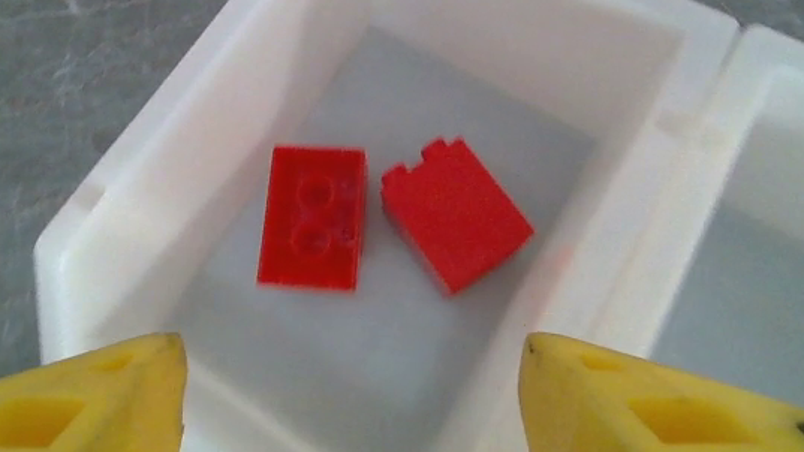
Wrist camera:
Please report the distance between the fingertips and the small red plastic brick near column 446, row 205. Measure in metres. 0.094
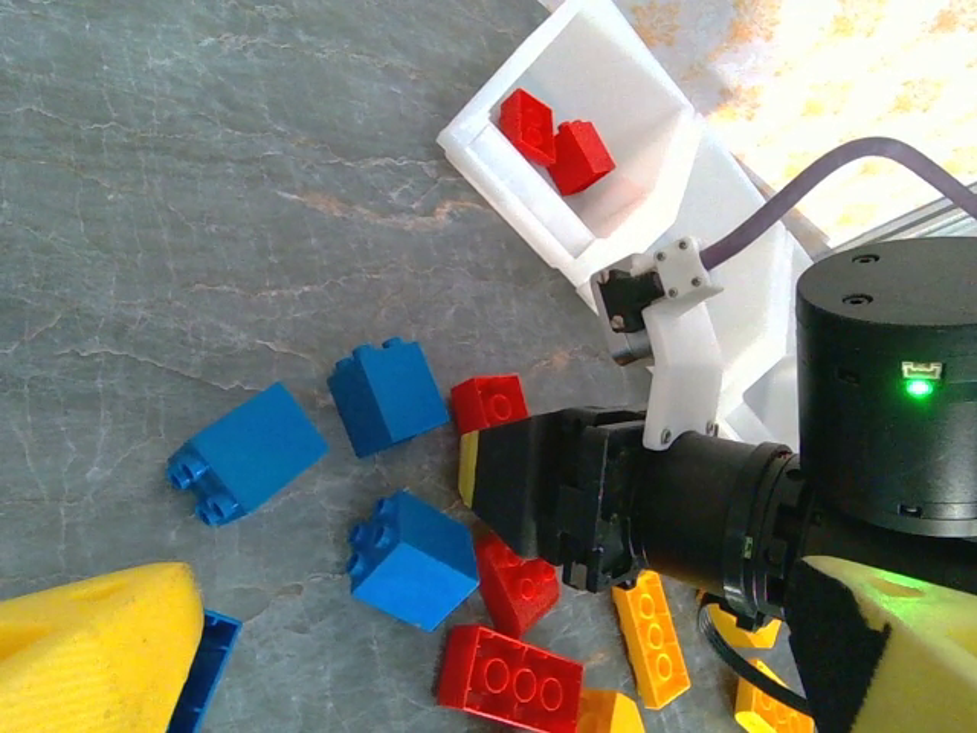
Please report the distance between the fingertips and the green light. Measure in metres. 0.109
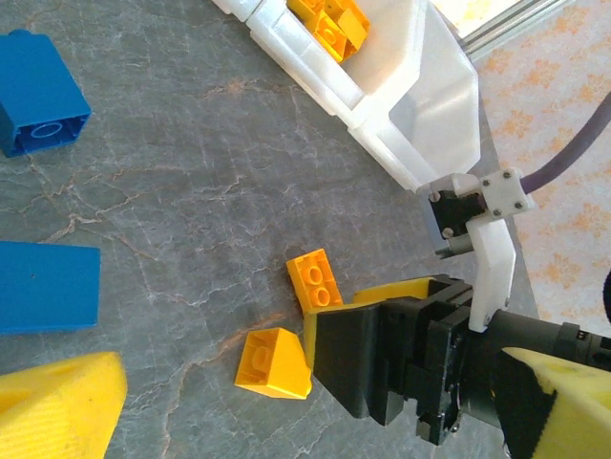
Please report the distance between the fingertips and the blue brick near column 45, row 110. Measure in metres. 0.151
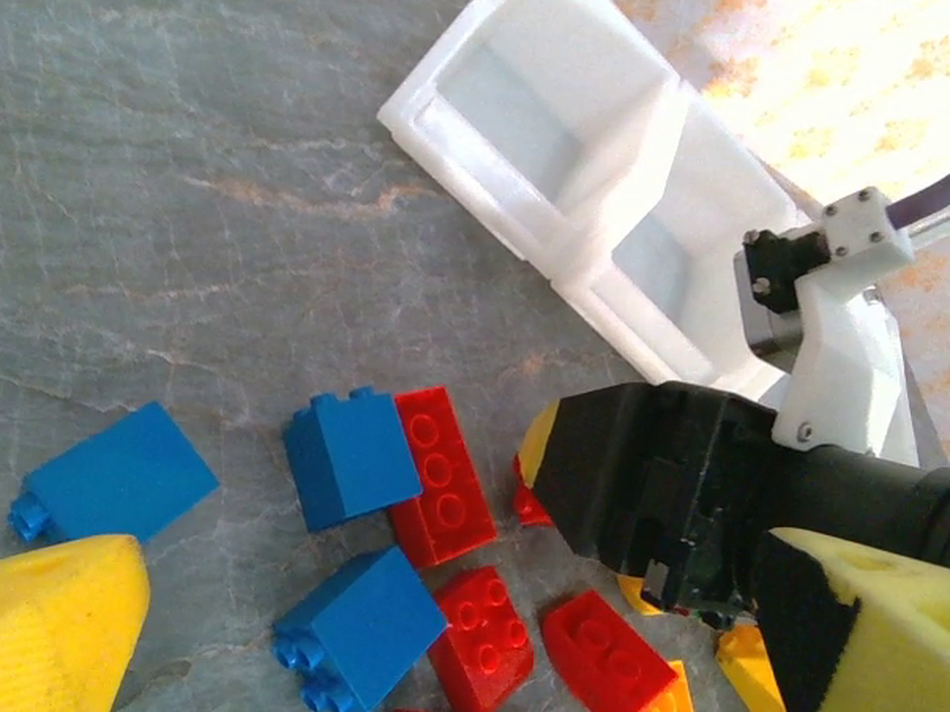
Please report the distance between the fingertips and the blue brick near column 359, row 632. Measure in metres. 0.111
